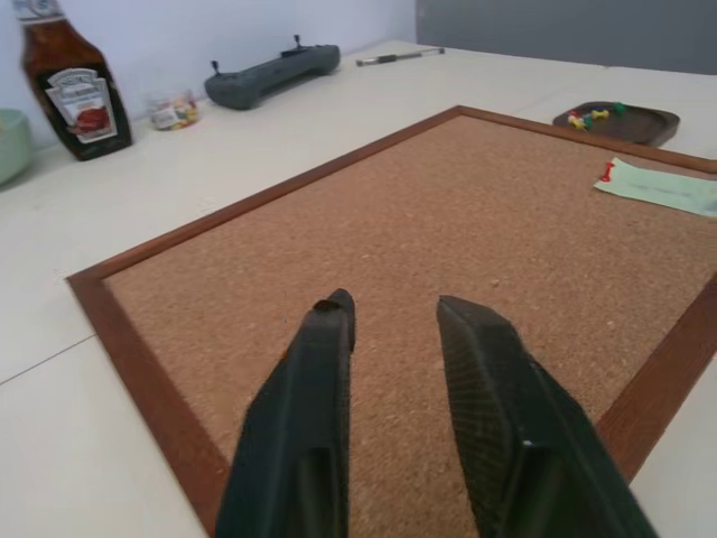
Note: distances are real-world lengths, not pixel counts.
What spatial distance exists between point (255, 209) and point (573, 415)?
297mm

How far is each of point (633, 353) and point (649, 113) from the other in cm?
32.3

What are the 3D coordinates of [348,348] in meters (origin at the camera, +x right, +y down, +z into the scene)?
(-0.002, 0.014, 0.079)

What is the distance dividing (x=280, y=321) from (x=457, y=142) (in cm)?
24.8

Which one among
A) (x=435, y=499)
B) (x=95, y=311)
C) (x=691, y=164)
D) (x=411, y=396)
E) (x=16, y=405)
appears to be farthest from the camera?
(x=691, y=164)

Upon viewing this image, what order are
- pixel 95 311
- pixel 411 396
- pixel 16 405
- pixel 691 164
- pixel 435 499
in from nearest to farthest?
pixel 435 499 < pixel 411 396 < pixel 16 405 < pixel 95 311 < pixel 691 164

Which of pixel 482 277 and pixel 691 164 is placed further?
pixel 691 164

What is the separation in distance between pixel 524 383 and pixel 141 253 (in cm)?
29.6

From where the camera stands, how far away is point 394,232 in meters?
0.282

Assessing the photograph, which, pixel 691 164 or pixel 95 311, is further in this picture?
pixel 691 164

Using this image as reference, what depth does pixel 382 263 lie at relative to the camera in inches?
10.13

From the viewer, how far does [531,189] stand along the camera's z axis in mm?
307

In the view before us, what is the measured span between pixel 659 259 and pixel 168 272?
28.6 centimetres

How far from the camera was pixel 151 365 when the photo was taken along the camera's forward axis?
0.704 ft

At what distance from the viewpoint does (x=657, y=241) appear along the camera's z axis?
24.7 cm

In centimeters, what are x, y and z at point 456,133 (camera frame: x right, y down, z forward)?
(9.0, -12.7, 40.7)

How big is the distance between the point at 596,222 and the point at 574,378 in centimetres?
12.8

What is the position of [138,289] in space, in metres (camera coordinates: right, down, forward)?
(-0.135, 0.012, 0.266)

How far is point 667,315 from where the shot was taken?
20.3 centimetres

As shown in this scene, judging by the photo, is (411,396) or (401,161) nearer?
(411,396)

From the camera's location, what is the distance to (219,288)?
0.256 meters

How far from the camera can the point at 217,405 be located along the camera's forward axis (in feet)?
0.625

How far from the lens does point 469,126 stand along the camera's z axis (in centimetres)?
41.8
